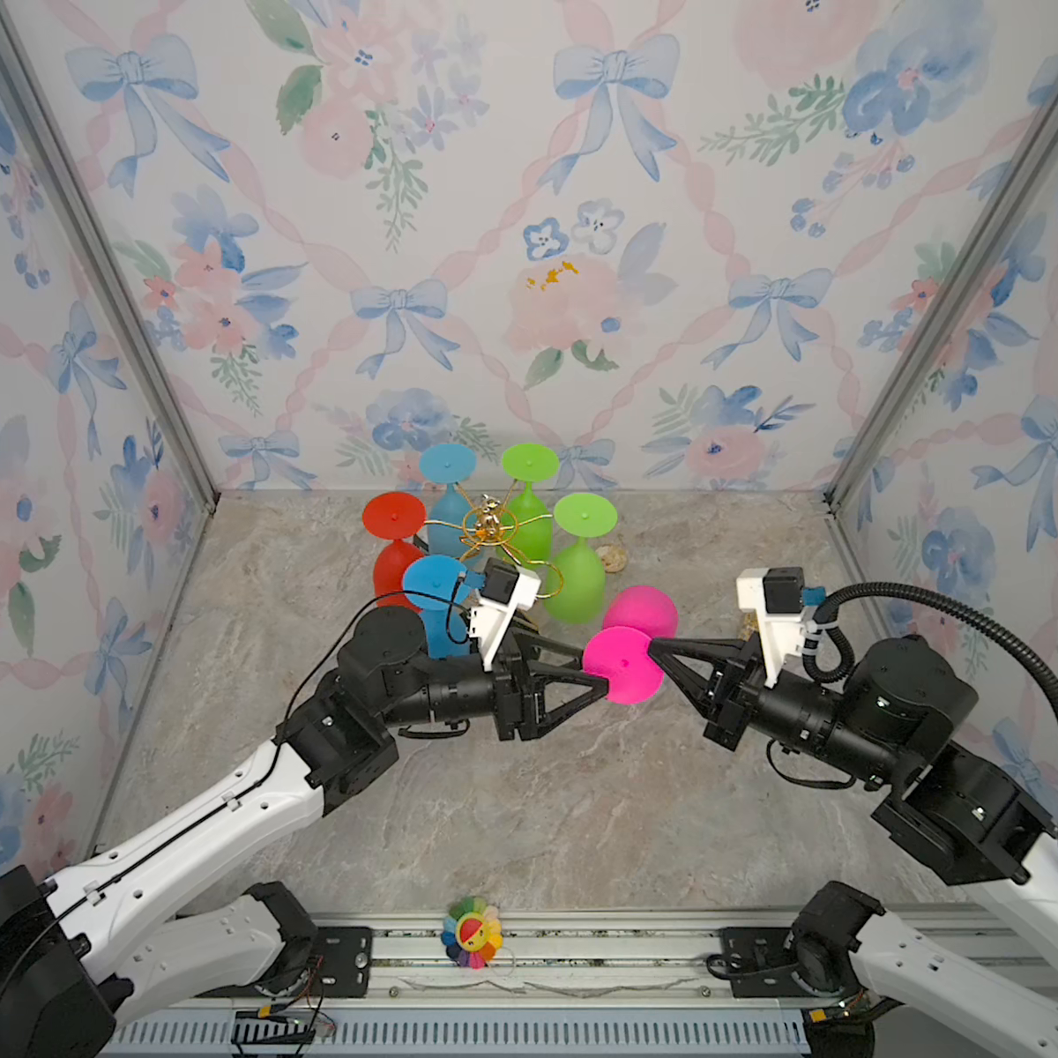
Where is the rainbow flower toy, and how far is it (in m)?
(472, 933), 0.768 m
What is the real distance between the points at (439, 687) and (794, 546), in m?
0.853
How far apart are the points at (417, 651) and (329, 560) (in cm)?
67.0
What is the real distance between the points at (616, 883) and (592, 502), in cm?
47.3
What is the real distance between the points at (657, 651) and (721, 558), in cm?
61.0
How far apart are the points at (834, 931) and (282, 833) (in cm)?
55.0
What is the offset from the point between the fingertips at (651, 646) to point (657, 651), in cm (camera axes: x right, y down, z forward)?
0.3, 0.4, -0.6
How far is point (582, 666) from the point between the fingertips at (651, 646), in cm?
7.0
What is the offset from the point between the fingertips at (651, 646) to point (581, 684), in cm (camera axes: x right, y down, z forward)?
-6.8, 3.0, -2.7
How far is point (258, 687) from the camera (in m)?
0.987
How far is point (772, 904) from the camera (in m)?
0.804
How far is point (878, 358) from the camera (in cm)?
104.7
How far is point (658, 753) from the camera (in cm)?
92.1
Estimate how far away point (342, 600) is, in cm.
108.6
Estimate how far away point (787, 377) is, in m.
1.077
